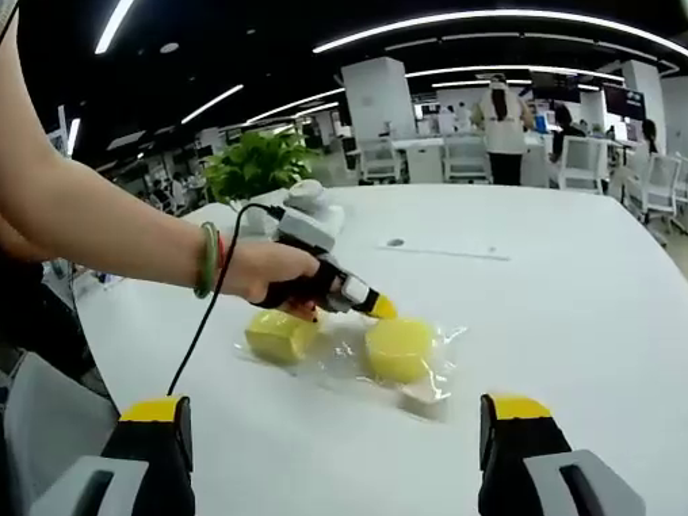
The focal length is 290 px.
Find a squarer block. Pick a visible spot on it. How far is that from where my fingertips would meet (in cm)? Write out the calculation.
Where the fingertips would meet: pixel (358, 391), depth ~ 12.8 cm
Squarer block: pixel (281, 339), depth ~ 34.9 cm
Ahead = object depth - fingertip depth = 34.9 - 12.8 = 22.1 cm
Right of the fingertips ~ -7.9 cm
Down from the fingertips ~ 2.6 cm
Straight-line distance = sqrt(ahead**2 + right**2 + down**2) = sqrt(22.1**2 + (-7.9)**2 + 2.6**2) = 23.6 cm
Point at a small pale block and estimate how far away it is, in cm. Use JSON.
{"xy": [421, 400], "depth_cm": 26.3}
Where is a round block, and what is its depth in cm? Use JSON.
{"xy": [400, 347], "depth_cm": 29.4}
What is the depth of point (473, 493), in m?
0.162
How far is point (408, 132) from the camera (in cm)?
459.7
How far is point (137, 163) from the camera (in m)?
4.593
